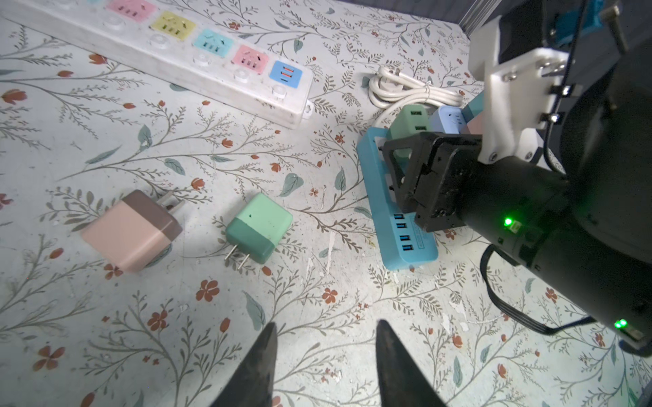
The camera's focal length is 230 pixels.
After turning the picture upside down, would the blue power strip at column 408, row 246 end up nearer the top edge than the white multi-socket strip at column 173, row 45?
yes
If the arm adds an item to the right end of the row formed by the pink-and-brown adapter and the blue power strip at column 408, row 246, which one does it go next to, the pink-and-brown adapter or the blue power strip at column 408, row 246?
the blue power strip
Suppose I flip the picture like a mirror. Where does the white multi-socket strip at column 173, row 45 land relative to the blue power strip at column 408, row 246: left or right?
right
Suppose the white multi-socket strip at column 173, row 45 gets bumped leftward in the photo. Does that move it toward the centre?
no
